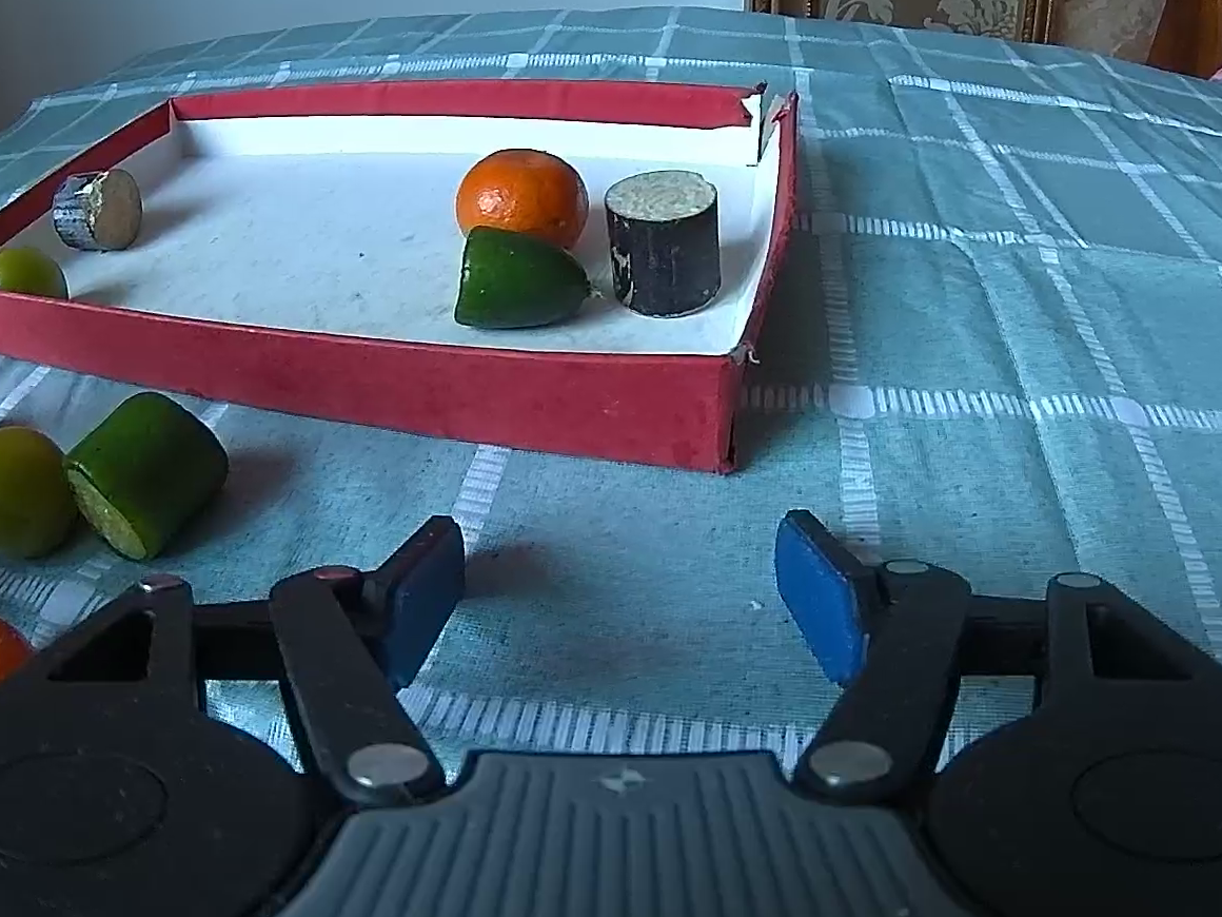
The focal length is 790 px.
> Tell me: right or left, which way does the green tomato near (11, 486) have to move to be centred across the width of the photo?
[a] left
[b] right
[b] right
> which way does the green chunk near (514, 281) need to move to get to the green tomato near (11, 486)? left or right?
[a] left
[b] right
[a] left
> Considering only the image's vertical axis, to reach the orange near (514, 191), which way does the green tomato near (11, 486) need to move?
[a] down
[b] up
[b] up
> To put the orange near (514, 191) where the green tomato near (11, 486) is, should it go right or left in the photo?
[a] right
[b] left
[b] left
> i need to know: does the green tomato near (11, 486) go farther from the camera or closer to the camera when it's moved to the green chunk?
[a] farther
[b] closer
[a] farther
